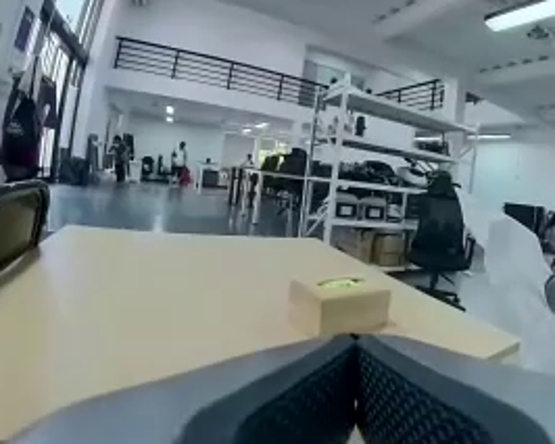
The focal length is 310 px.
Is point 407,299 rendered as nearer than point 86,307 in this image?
No

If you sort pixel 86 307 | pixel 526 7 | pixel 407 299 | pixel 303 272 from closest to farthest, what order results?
pixel 86 307, pixel 407 299, pixel 303 272, pixel 526 7

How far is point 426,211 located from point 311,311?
7.795ft

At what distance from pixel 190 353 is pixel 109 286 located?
0.991ft

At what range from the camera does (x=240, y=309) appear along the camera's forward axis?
642 millimetres

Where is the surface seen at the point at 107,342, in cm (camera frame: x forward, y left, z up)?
(46.2, 26.0, -18.2)

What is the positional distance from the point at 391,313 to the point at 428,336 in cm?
11.5

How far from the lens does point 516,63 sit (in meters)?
2.978

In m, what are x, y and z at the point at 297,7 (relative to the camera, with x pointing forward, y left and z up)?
(2.716, -0.111, 2.115)

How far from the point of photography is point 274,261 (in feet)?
3.239

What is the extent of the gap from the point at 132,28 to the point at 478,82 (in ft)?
17.716

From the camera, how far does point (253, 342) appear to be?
0.515 m

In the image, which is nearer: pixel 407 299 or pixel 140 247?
pixel 407 299

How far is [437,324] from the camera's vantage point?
0.583 metres

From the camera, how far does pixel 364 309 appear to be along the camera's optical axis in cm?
55.7

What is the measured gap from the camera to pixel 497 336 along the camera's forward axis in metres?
0.509

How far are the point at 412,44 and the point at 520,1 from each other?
1477 mm

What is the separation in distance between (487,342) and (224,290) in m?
0.560

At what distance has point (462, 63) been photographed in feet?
11.255

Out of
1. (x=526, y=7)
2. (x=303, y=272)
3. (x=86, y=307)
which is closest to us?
(x=86, y=307)

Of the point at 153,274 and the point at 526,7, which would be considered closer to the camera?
the point at 153,274

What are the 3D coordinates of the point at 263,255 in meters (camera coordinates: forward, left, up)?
(1.050, 0.045, -0.109)

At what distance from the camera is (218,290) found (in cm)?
72.2
